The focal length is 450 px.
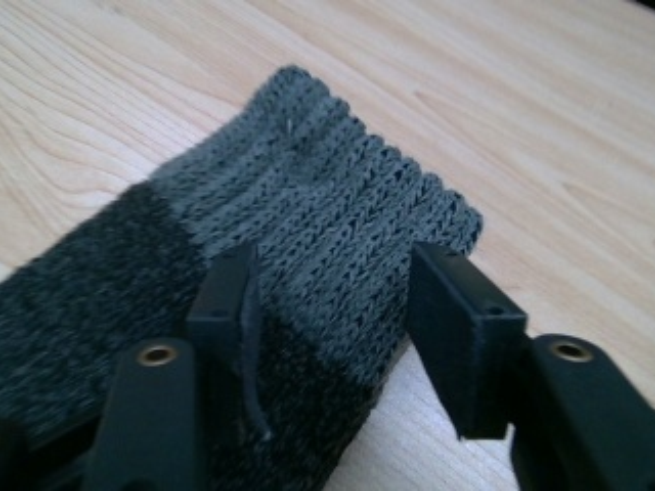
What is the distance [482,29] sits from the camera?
9.84 inches

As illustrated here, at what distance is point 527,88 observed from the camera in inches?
8.93

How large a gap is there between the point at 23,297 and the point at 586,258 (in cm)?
18.6

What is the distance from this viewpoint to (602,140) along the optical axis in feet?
0.704

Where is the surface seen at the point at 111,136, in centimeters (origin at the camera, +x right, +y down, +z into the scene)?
(-8.4, -4.3, 16.7)

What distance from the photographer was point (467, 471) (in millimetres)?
126

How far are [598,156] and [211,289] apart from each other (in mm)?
199

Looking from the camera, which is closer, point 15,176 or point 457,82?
point 15,176

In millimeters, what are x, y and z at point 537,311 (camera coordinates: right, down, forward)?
(72, 23, 157)

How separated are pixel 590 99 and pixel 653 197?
0.062 m

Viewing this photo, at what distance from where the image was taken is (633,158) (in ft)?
0.692

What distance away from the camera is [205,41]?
0.207m

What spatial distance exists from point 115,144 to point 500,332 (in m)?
0.154

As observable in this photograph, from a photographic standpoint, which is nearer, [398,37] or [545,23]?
[398,37]

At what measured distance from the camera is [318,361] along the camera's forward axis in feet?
0.339

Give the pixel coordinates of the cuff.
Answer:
(346, 205)

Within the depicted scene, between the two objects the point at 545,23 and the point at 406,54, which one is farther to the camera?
the point at 545,23

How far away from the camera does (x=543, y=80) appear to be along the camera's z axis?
23.3 centimetres
